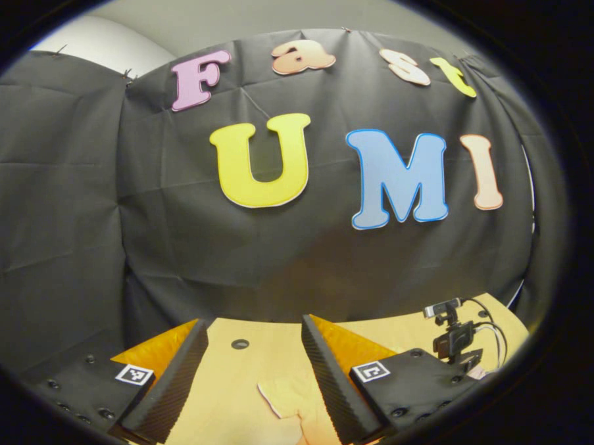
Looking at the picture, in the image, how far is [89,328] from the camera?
0.390 m

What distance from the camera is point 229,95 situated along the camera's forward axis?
1.957ft

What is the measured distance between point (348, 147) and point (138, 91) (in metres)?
0.958

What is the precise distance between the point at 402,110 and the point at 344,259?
602 millimetres

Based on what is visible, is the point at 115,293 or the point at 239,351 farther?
the point at 115,293

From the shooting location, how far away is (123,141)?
0.605 meters

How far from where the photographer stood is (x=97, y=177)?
0.529 meters

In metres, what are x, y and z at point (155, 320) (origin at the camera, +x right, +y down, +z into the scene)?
(-0.619, 0.521, 0.702)

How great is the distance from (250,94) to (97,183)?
2.325 feet

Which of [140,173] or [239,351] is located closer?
[239,351]

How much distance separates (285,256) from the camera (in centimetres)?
65.2

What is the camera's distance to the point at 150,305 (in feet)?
2.271

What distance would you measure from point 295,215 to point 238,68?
678 mm

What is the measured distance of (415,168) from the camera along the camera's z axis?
0.577 meters

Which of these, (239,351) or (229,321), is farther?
(229,321)

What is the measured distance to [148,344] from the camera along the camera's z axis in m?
0.076

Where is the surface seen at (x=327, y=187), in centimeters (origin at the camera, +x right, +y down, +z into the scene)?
(9.5, -11.7, 61.9)

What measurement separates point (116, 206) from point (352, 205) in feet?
2.977

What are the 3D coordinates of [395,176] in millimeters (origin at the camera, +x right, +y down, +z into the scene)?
(308, -157, 586)

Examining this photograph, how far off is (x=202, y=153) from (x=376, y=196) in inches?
22.89

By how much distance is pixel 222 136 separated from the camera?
23.99 inches
